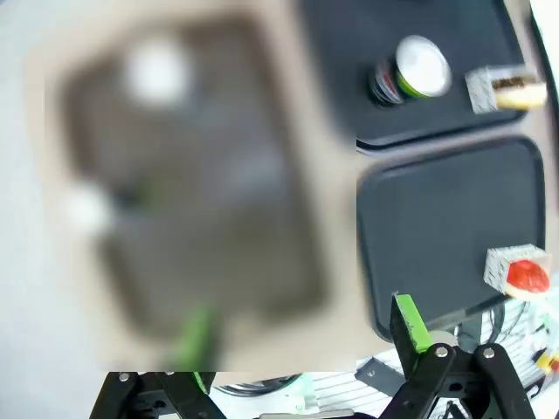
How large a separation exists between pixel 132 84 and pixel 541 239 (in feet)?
2.184

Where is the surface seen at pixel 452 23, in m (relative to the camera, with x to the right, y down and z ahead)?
(0.271, -0.291, 0.360)

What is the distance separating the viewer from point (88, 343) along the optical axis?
40.6cm

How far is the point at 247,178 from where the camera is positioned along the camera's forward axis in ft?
1.215

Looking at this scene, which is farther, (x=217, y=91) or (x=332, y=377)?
(x=332, y=377)

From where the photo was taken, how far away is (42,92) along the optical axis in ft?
1.043

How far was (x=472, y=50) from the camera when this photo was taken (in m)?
0.369

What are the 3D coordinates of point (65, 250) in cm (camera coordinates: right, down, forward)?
(-28.6, 4.7, 37.0)

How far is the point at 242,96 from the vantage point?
352 millimetres

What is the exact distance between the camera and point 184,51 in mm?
335

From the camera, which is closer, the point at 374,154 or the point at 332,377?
the point at 374,154

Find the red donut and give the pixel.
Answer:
(521, 275)

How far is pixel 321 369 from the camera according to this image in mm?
444

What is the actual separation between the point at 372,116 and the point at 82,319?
49.5 cm

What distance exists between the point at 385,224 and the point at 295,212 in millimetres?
126

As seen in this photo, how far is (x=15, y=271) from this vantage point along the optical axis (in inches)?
14.91

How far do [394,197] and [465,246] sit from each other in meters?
0.148
